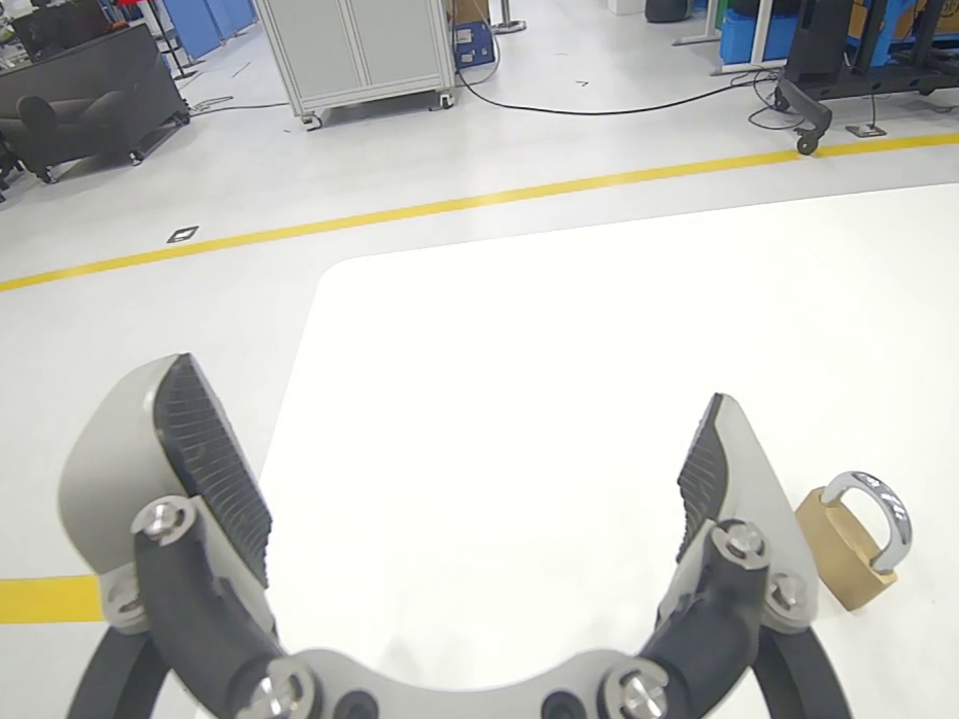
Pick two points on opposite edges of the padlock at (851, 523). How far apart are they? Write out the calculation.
Actual span ≈ 4.4 cm
Opposite edges: (829, 486), (889, 585)
Span in pixels = sqrt((889 - 829)^2 + (585 - 486)^2) = 116 px
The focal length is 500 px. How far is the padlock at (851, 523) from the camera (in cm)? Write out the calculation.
Depth = focal length * actual span / span in pixels = 500 * 4.4 / 116 = 19.0 cm
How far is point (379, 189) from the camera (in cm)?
220.2
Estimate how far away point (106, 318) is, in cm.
179.7
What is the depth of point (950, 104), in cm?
201.6
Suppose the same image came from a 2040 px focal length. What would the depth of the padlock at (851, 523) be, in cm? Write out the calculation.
Depth = focal length * actual span / span in pixels = 2040 * 4.4 / 116 = 77.4 cm
